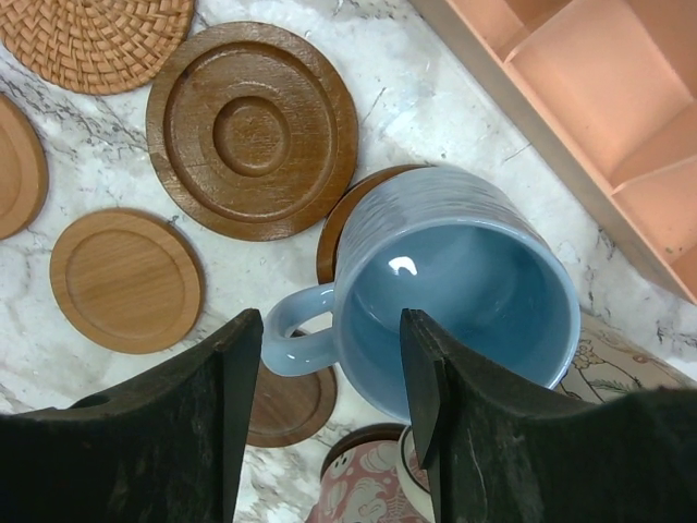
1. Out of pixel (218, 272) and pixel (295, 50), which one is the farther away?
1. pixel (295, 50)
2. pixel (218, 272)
2. pixel (218, 272)
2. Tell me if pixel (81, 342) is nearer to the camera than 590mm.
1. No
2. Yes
2. Yes
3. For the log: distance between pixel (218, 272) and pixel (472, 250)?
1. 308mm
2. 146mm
2. 146mm
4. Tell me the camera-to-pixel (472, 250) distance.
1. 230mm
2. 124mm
1. 230mm
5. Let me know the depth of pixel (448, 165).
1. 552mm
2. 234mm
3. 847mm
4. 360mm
2. 234mm
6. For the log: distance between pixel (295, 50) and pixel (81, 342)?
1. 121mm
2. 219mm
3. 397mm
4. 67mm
2. 219mm
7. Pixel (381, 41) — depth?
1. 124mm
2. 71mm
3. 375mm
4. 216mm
4. 216mm
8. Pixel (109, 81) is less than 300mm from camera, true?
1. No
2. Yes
2. Yes
